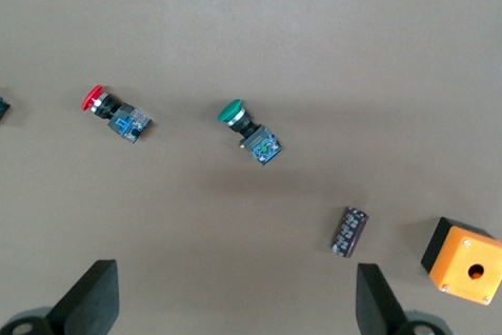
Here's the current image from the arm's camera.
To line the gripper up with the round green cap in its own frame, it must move four centimetres up.
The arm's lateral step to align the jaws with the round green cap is three centimetres to the left.
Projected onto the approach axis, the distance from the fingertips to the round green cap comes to thirty-five centimetres.
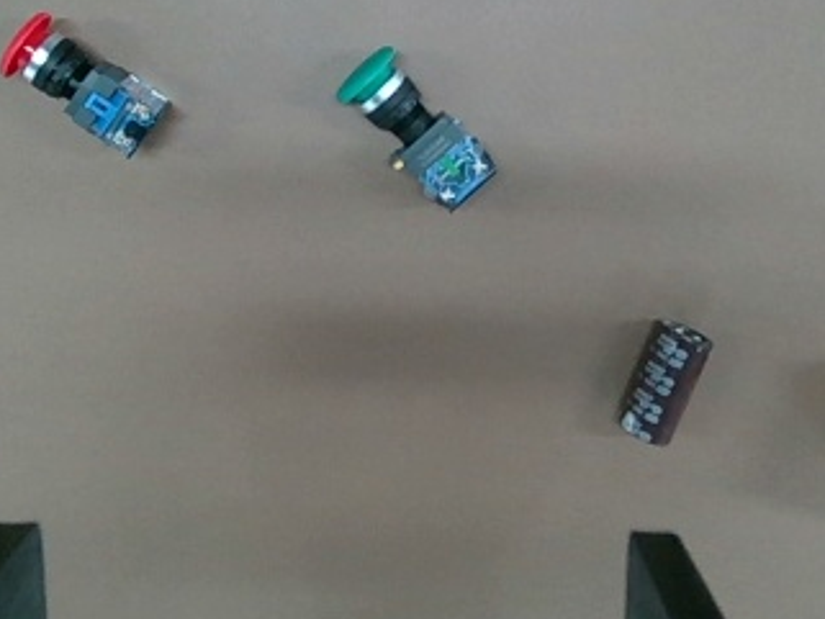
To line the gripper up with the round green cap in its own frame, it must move eight centimetres up.
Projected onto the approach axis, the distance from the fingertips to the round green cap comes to thirty-four centimetres.
